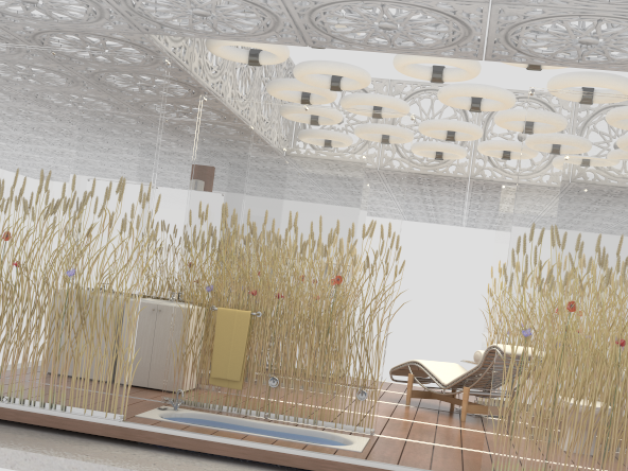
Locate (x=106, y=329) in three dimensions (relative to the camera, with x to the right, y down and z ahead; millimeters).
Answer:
(-1476, 667, 6617)

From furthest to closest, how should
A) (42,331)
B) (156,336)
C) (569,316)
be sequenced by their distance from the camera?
(156,336) → (42,331) → (569,316)

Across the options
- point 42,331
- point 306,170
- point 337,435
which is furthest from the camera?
point 306,170

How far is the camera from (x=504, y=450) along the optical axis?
616 cm

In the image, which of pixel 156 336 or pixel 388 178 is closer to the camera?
pixel 388 178

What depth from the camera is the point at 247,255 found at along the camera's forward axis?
779 cm

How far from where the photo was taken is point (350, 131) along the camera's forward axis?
774cm

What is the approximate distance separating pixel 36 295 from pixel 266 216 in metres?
2.02

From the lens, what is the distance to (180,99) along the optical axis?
9.27 m

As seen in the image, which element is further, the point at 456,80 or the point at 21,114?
the point at 456,80

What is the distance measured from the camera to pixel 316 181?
775 cm

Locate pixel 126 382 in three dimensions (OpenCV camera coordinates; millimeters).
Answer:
(-1328, 1041, 6580)

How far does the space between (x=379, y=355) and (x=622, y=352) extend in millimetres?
2075

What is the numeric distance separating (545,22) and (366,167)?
2443 mm

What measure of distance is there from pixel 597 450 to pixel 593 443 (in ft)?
0.16

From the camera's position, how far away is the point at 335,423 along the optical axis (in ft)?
24.9

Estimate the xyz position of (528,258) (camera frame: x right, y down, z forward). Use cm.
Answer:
(141, 15, 623)

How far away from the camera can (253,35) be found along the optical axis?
656cm

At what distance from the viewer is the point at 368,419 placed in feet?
24.7

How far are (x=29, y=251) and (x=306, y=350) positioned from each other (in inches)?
92.4

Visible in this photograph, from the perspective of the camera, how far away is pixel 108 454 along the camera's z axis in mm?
6189

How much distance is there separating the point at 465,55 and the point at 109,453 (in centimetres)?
359
